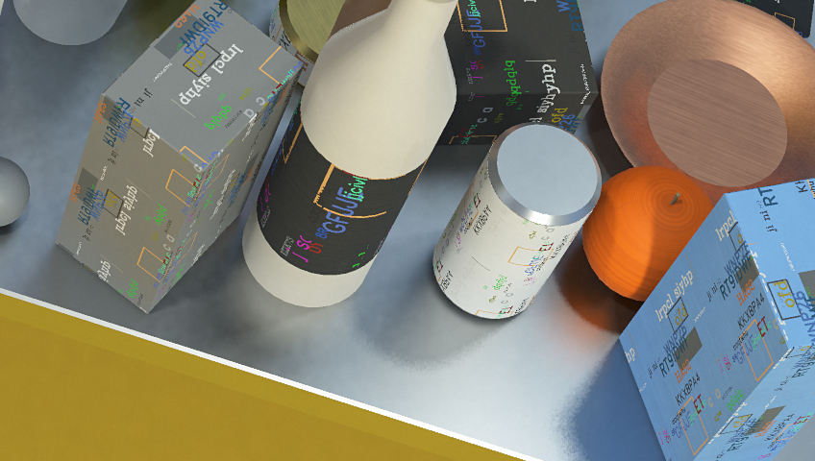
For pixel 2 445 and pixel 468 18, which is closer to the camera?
pixel 468 18

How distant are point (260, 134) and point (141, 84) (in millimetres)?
87

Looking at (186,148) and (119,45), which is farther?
(119,45)

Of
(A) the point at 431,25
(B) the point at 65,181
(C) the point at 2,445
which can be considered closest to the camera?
(A) the point at 431,25

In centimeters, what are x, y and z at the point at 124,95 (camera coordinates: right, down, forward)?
(-14.6, -7.0, 138.5)

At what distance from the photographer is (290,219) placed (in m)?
1.476

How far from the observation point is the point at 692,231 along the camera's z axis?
5.091 ft

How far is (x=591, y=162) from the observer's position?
1493 millimetres

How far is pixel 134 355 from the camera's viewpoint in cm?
152.7

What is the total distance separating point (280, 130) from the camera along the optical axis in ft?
5.237

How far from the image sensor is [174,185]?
4.601ft

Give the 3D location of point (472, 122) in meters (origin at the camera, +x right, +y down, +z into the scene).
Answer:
(0.039, -0.064, 1.602)

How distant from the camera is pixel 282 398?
1.533 m

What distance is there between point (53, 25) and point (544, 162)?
30.4cm

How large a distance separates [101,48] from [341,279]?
8.28 inches

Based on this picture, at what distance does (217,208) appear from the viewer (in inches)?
58.48

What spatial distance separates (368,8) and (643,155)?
0.259 m
